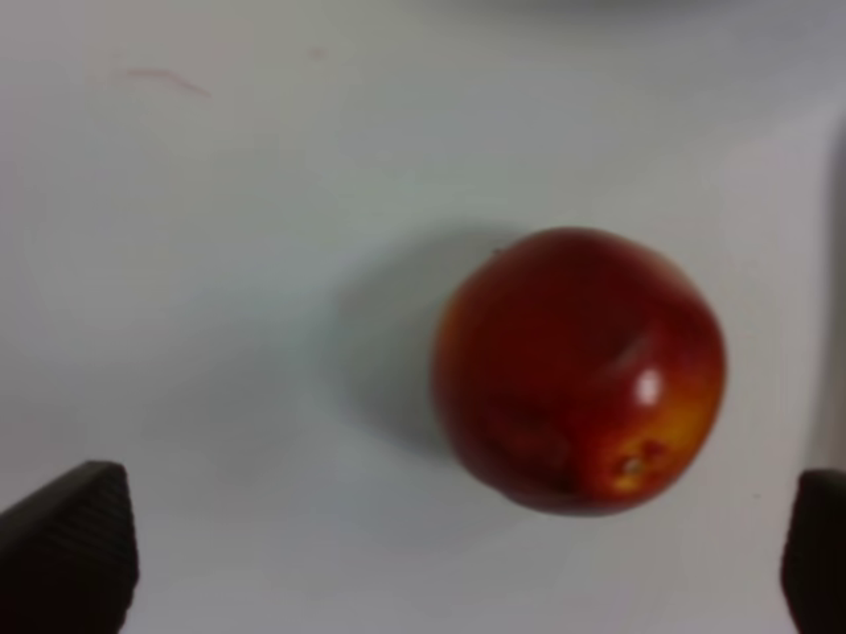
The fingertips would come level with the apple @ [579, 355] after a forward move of 0.04 m.
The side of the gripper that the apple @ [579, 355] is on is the right.
